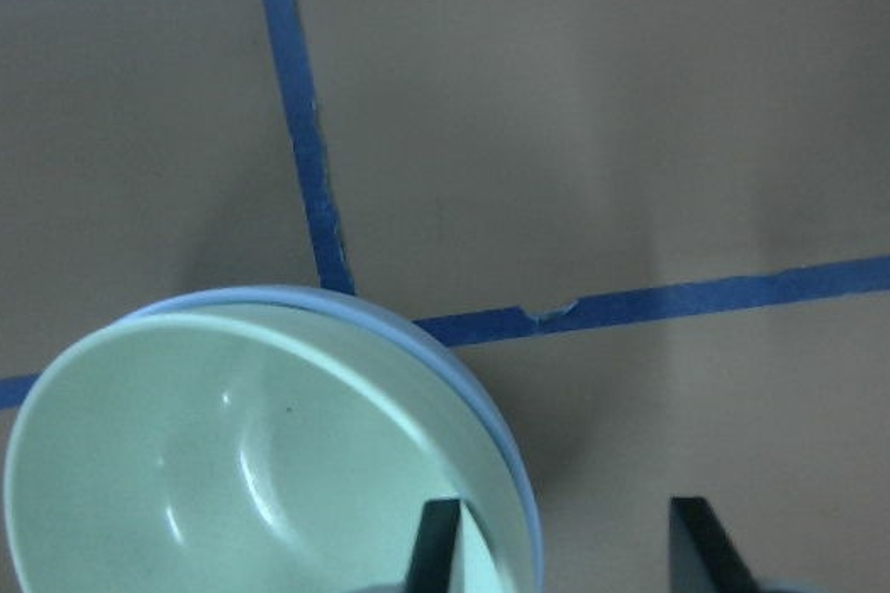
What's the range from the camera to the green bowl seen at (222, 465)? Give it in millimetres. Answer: 236
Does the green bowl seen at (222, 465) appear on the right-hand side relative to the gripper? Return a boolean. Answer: false
